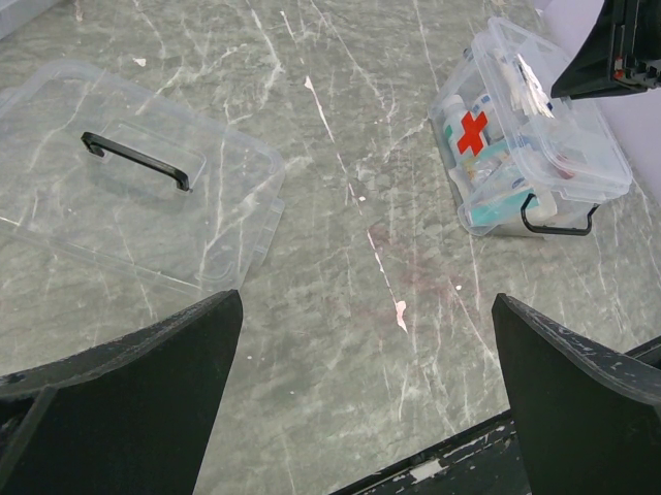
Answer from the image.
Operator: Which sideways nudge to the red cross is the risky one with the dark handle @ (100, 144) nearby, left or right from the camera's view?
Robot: Left
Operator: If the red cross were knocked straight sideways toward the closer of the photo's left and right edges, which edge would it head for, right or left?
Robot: Right
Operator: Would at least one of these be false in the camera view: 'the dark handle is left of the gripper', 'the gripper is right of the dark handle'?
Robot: No
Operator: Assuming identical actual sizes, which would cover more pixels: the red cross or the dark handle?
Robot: The dark handle
